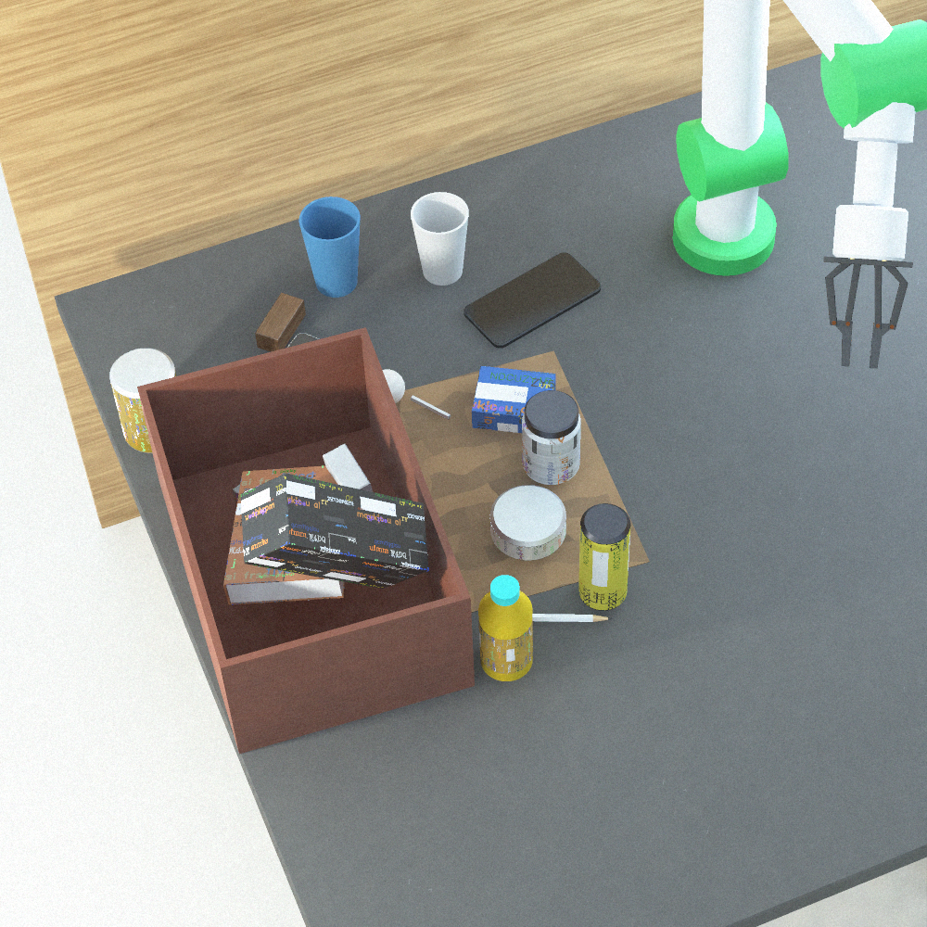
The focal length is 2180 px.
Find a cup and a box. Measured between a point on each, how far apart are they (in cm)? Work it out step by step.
Cup: pixel (332, 244), depth ≈ 258.8 cm
Box: pixel (506, 397), depth ≈ 253.3 cm
Difference across the image ≈ 27.5 cm
Depth difference = 258.8 - 253.3 = 5.5 cm
Total distance = √(difference across the image² + depth difference²) = √(27.5² + 5.5²) = 28.0 cm
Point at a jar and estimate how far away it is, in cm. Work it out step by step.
Location: (551, 438)
Opposite edges: (551, 390), (551, 484)
Size in the image = 484 - 390 = 94 px
Actual size ≈ 11.1 cm
Distance from the camera = focal length × actual size / size in the image = 2180 × 11.1 / 94 = 257.4 cm
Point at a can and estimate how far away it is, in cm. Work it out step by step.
Location: (603, 556)
Opposite edges: (580, 556), (628, 558)
Size in the image = √((628 - 580)² + (558 - 556)²) = 48 px
Actual size ≈ 5.1 cm
Distance from the camera = focal length × actual size / size in the image = 2180 × 5.1 / 48 = 231.6 cm
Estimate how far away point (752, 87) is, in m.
2.488
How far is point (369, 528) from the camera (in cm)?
219.9
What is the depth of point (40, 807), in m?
2.977
